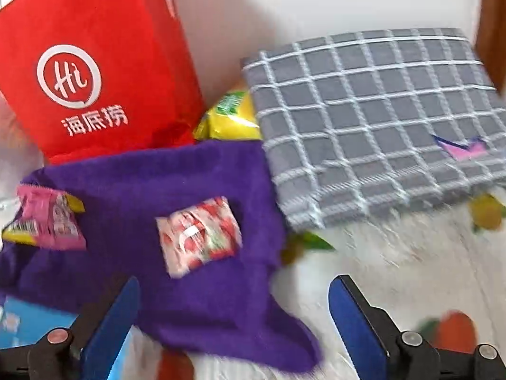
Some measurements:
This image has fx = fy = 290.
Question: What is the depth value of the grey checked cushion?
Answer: ~11.3 inches

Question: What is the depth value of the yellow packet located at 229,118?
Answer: ~13.0 inches

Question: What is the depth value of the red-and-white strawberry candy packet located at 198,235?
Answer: ~10.4 inches

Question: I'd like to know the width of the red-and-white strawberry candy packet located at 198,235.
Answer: ~3.0 inches

